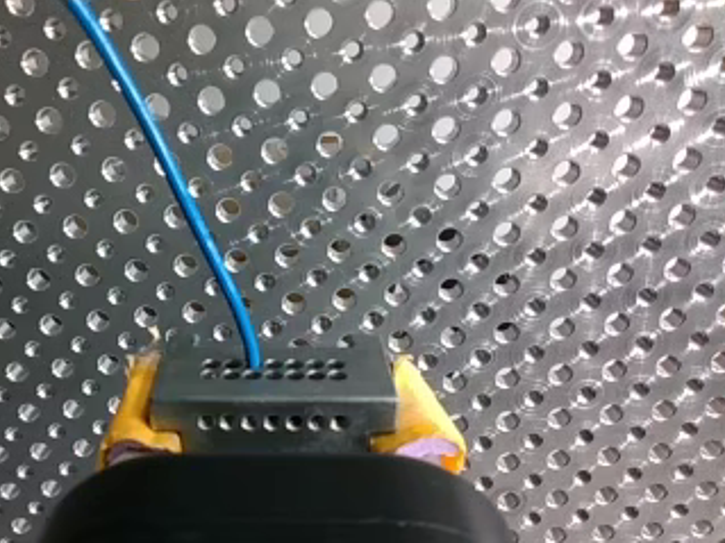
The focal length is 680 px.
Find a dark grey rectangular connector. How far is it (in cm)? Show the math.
Pixel: (307, 405)
Endpoints: (153, 396), (396, 396)
Apparent size = 396 - 153 = 243 px
True size ≈ 4.1 cm
Distance from the camera = focal length · true size / apparent size = 680 · 4.1 / 243 = 11.5 cm
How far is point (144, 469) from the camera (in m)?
0.083
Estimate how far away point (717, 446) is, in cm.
27.9
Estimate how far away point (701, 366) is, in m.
0.265
